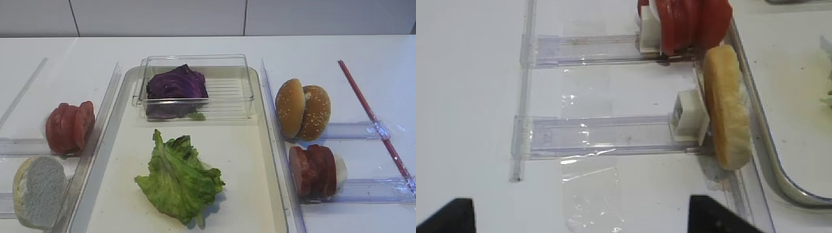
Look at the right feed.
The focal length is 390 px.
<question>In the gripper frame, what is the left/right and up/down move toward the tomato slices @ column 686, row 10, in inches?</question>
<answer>right 3.6; up 1.9</answer>
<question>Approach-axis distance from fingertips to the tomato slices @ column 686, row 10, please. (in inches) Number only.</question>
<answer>9.4</answer>
